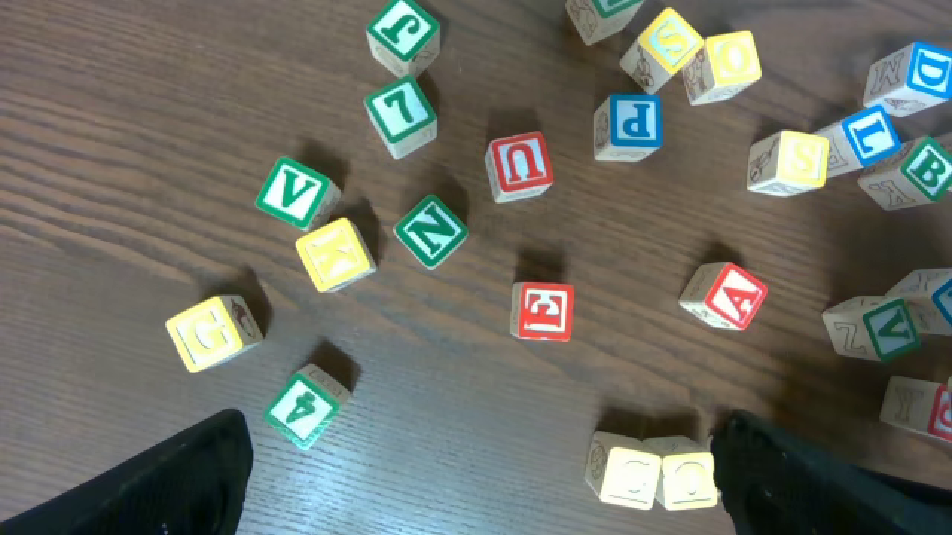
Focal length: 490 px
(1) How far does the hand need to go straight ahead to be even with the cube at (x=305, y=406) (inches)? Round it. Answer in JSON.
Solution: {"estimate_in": 5}
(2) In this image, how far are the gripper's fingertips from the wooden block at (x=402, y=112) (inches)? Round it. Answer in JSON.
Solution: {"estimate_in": 8}
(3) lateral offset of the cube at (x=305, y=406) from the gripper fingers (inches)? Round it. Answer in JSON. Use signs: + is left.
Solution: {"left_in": 3}
